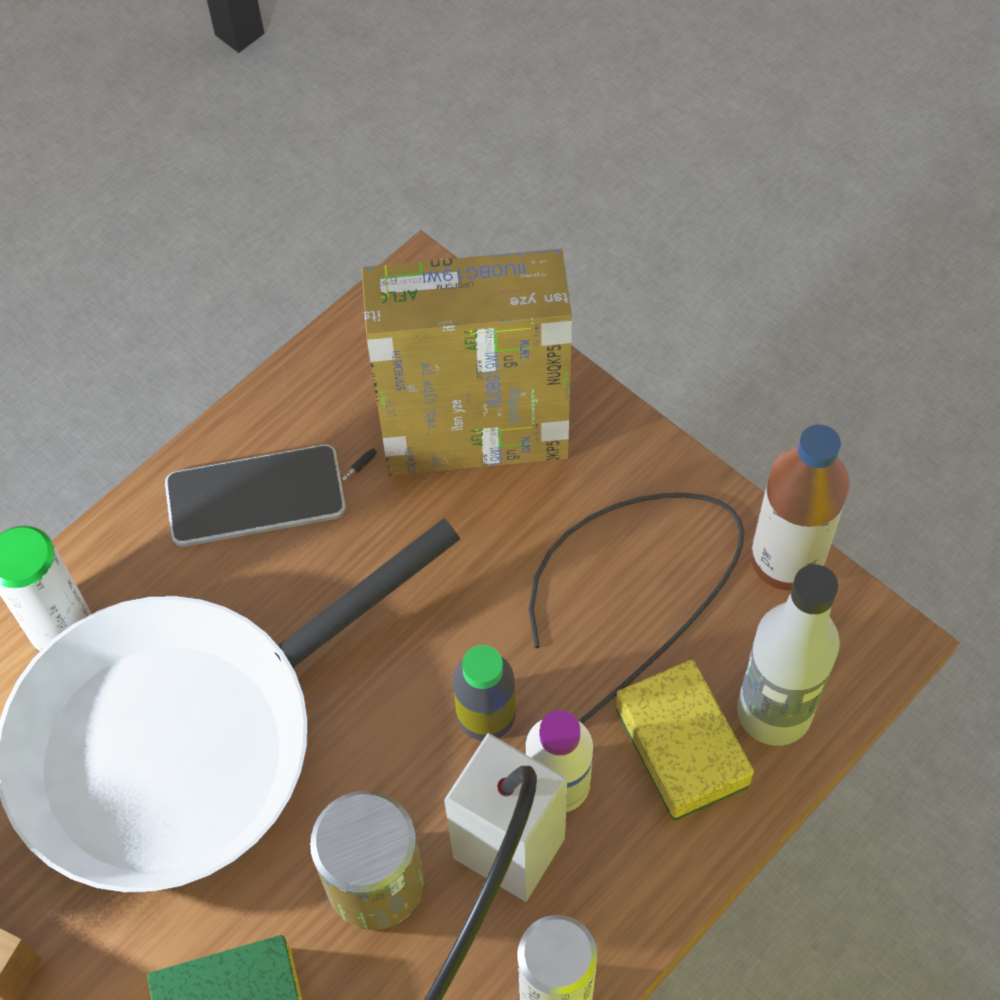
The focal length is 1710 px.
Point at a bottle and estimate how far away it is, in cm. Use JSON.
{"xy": [484, 693], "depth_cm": 128.2}
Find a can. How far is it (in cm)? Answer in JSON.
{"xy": [557, 960], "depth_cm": 113.5}
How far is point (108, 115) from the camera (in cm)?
260.1
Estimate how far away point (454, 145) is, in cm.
255.9
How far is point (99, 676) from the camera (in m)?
1.380
